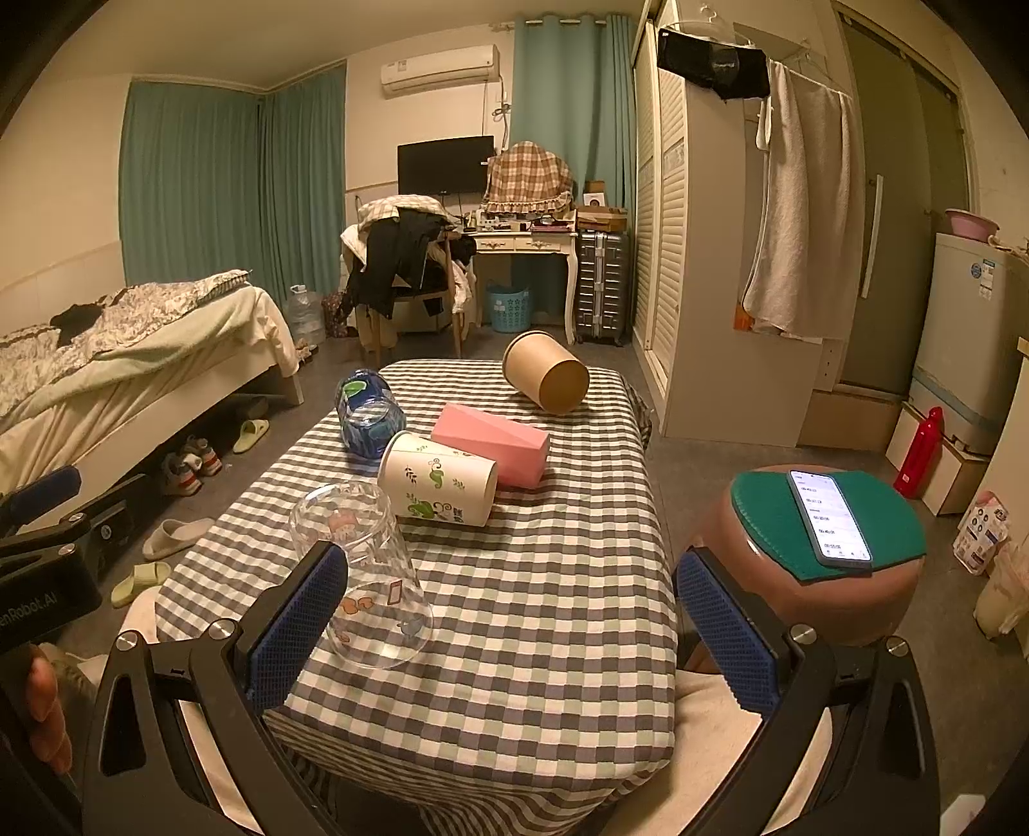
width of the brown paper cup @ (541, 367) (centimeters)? About 7.4 cm
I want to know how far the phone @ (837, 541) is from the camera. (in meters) About 0.308 m
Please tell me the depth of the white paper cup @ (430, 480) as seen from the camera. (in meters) About 0.289 m
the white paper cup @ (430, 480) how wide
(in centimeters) About 5.9 cm
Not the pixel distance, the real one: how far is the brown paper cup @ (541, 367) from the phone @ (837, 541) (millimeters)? About 401 mm
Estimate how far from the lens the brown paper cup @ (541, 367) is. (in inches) About 18.3 in
